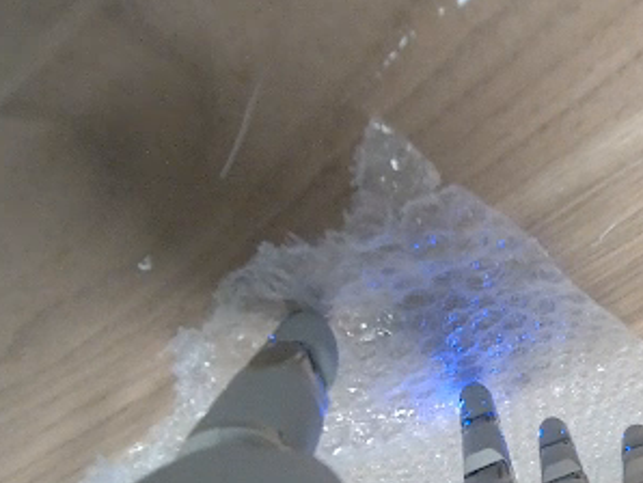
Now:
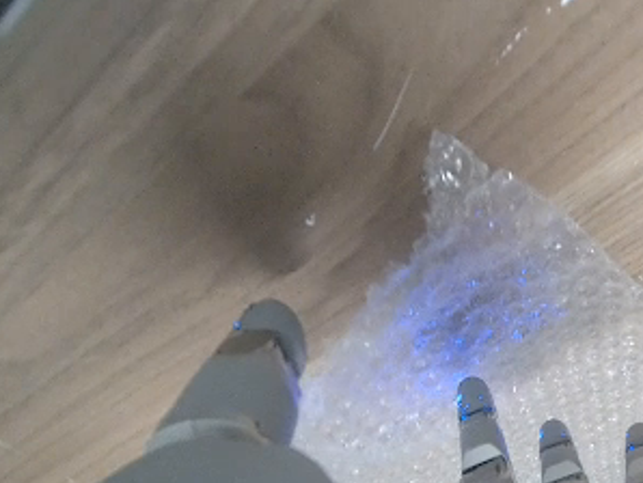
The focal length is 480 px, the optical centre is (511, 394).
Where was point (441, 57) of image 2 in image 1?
[299, 65]
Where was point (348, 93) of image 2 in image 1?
[169, 109]
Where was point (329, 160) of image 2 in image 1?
[157, 192]
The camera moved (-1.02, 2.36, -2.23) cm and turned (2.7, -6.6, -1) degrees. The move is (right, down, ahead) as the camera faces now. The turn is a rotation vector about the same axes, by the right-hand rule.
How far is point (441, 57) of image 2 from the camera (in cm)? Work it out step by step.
In image 1: (299, 65)
Lens distortion: small, but non-square pixels can throw off triangulation
Estimated depth ≈ 11.6 cm
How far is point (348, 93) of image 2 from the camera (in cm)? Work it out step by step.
In image 1: (169, 109)
Lens distortion: small, but non-square pixels can throw off triangulation
Estimated depth ≈ 11.6 cm
